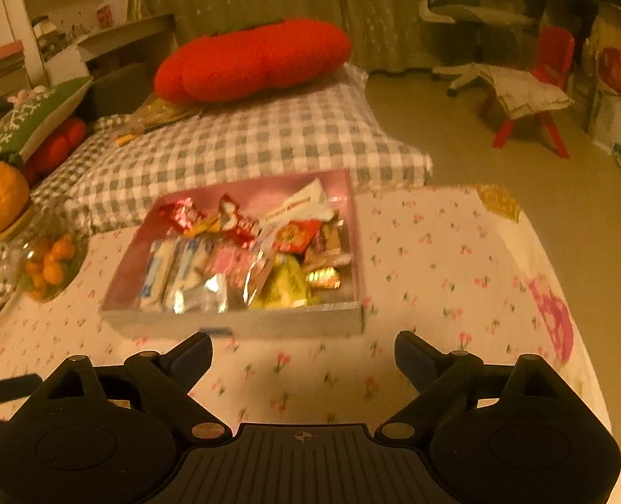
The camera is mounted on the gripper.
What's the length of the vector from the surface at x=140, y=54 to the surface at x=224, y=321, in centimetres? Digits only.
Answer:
217.6
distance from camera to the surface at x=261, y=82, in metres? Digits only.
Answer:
0.459
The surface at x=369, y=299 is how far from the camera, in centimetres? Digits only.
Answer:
29.1
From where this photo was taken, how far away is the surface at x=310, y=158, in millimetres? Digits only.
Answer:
404
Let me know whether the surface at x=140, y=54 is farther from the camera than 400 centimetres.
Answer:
no
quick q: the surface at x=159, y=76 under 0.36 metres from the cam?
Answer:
no
